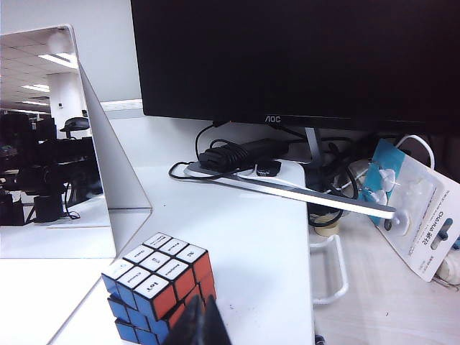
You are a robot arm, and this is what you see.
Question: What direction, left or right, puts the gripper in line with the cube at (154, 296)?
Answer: Left.

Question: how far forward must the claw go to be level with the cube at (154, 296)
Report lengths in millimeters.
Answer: ~74 millimeters.

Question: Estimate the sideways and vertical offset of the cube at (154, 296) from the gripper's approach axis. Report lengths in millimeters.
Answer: 44 millimeters to the left; 96 millimeters down.

